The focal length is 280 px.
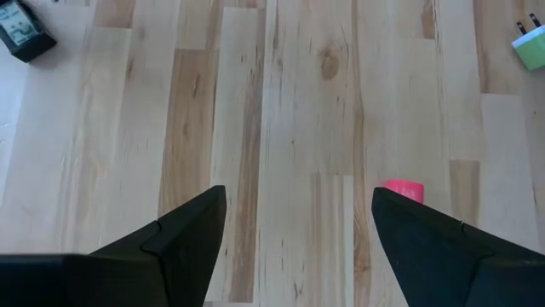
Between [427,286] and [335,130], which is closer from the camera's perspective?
[427,286]

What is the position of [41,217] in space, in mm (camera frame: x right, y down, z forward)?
(-203, 54, 238)

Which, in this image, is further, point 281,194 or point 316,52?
point 316,52

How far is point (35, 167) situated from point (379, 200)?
0.955 ft

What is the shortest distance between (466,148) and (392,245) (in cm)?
23.3

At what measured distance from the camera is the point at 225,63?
27.0 centimetres

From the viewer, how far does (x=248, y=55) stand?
0.895 feet

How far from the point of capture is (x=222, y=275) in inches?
9.36

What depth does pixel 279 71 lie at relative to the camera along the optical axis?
0.272 metres

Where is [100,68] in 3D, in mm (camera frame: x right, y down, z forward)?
(-168, -84, 263)

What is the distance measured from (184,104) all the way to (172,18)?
0.092 m

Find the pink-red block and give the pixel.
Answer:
(404, 191)

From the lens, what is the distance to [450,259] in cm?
6.6

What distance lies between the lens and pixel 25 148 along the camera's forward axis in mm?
247

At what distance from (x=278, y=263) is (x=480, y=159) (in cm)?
21.9

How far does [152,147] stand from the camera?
253 mm

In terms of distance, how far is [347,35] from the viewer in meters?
0.282

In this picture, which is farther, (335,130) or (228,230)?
(335,130)
